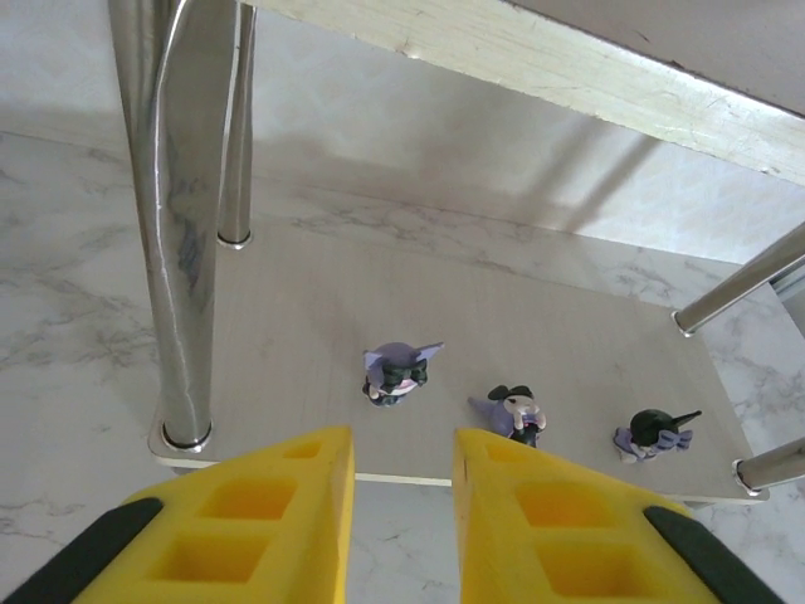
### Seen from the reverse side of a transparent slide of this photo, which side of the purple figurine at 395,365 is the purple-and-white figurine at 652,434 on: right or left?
left

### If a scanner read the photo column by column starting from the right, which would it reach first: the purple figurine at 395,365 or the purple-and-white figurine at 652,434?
the purple-and-white figurine

